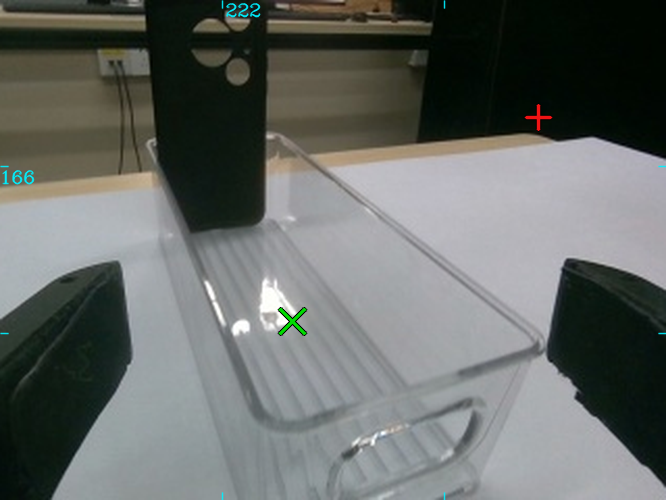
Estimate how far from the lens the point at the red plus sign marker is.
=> Around 57 inches.
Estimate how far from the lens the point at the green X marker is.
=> Around 10 inches.
